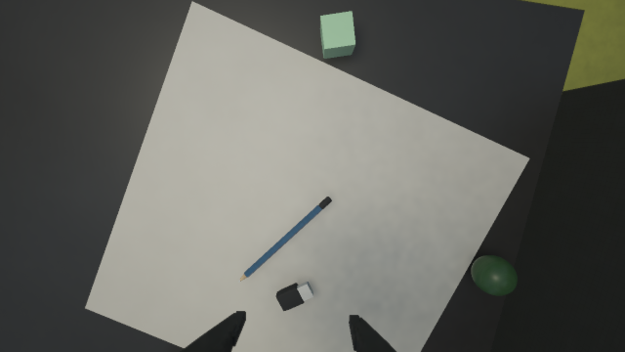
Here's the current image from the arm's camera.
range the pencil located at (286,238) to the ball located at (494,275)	212 mm
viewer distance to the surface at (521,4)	255 mm
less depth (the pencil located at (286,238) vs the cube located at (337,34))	the cube
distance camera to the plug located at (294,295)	286 mm
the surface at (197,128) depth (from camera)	275 mm
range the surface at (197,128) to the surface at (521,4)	351 mm
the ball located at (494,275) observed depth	255 mm
